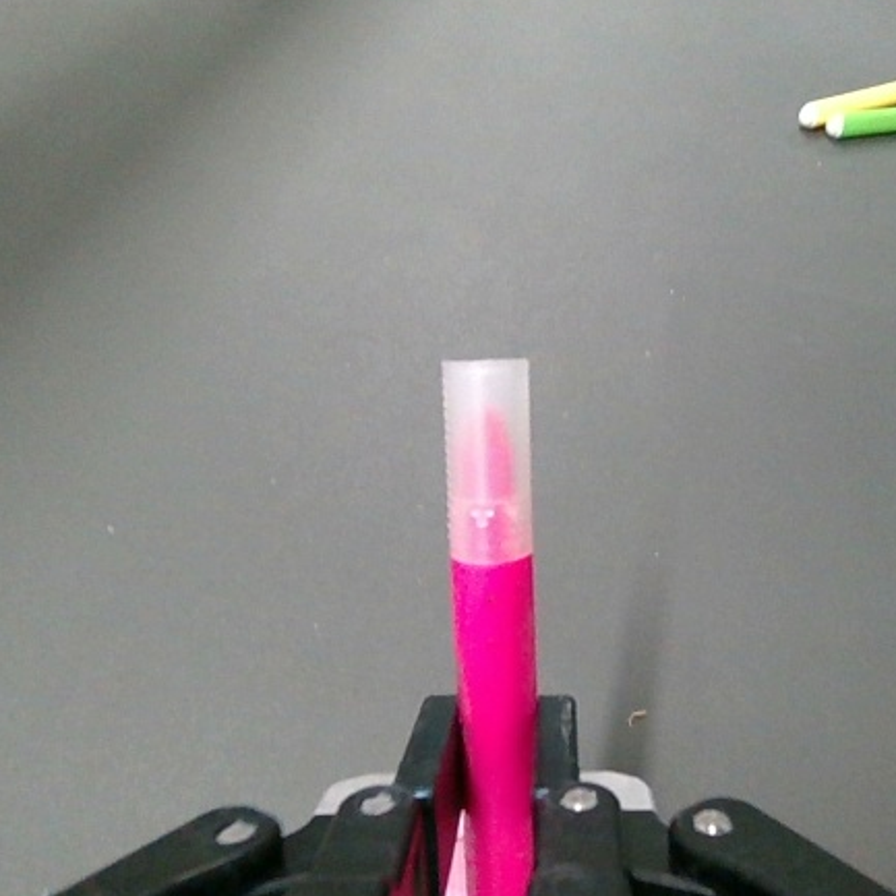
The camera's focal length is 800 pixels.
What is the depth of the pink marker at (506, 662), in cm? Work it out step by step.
Actual size ≈ 1.4 cm
Edges: (458, 664), (536, 661)
Size in pixels = sqrt((536 - 458)^2 + (664 - 661)^2) = 78 px
Distance from the camera = focal length * actual size / size in pixels = 800 * 1.4 / 78 = 14.4 cm
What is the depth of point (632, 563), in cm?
33.7
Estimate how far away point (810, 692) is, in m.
0.31
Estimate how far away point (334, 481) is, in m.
0.35
